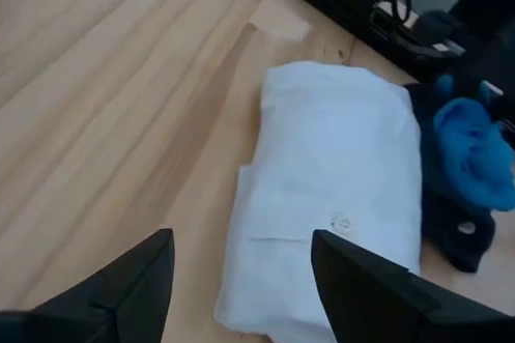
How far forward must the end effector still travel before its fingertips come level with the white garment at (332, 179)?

12.1 centimeters along the approach axis.

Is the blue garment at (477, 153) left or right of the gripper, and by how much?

Estimate: 23.4 centimeters right.

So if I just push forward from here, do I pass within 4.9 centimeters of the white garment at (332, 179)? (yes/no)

no

